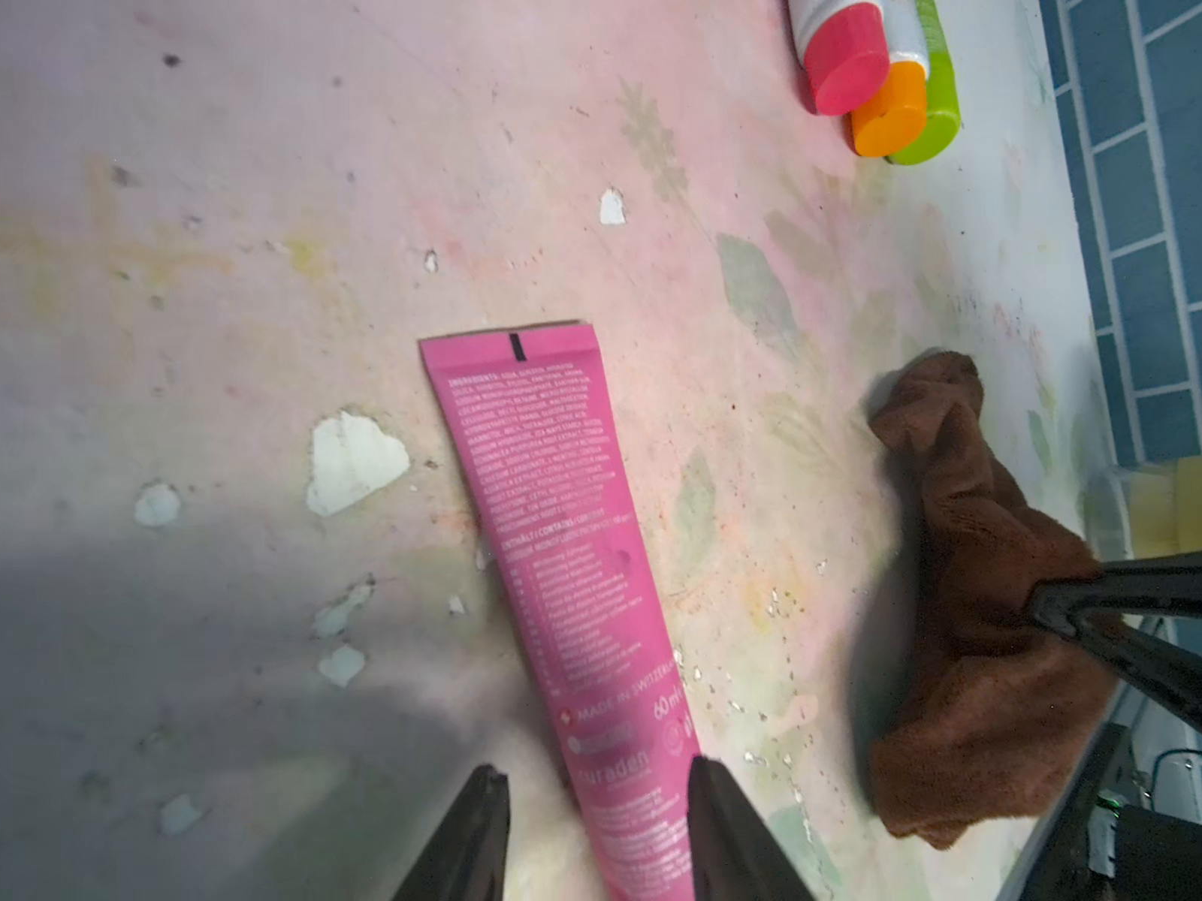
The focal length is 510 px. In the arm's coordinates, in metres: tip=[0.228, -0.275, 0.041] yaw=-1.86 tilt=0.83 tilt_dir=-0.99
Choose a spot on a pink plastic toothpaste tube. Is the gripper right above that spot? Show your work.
Pink plastic toothpaste tube: at (520, 386)
Going straight down, the gripper lands at: (540, 730)
Gap right in the picture ≈ -0.007 m
Gap up in the picture ≈ 0.074 m
Picture right, in the arm's axes = (cos(yaw), sin(yaw)) = (cos(-1.86), sin(-1.86)) = (-0.285, -0.958)
Picture up, in the arm's axes = (-sin(yaw), cos(yaw)) = (0.958, -0.285)
Move = gap right * picture right + gap up * picture up = -0.007 * (-0.285, -0.958) + 0.074 * (0.958, -0.285) = (0.073, -0.014) m
New position = tip + move = (0.228, -0.275) + (0.073, -0.014) = (0.301, -0.289) m
Distance to move = sqrt(0.073^2 + (-0.014)^2) = 0.074 m
Lined up (within 0.02 m)? 0.074 >= 0.02, so no
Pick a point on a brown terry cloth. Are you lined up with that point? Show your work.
Brown terry cloth: at (1001, 711)
Going straight down, the gripper lands at: (540, 730)
Gap right in the picture ≈ 0.157 m
Gap up in the picture ≈ -0.014 m (as if seen from straight overhead; perspective puts the point's pixel above the landing spot)
Picture right, in the arm's axes = (cos(yaw), sin(yaw)) = (cos(-1.86), sin(-1.86)) = (-0.285, -0.958)
Picture up, in the arm's axes = (-sin(yaw), cos(yaw)) = (0.958, -0.285)
Move = gap right * picture right + gap up * picture up = 0.157 * (-0.285, -0.958) + (-0.014) * (0.958, -0.285) = (-0.058, -0.146) m
New position = tip + move = (0.228, -0.275) + (-0.058, -0.146) = (0.170, -0.421) m
Distance to move = sqrt((-0.058)^2 + (-0.146)^2) = 0.157 m
Lined up (within 0.02 m)? 0.157 >= 0.02, so no
